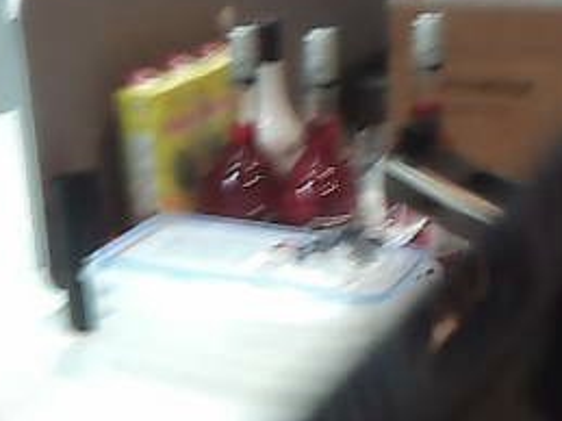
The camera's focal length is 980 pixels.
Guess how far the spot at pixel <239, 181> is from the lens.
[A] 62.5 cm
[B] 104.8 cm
B
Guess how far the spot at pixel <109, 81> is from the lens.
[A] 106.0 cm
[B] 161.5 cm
A
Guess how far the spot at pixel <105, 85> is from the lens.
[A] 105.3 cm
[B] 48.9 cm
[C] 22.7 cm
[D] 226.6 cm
A
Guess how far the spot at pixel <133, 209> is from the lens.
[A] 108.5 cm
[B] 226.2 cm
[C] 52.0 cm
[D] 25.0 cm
A
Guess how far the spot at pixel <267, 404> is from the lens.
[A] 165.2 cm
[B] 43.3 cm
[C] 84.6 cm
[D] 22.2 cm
C
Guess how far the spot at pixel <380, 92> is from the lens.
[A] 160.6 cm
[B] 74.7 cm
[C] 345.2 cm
A
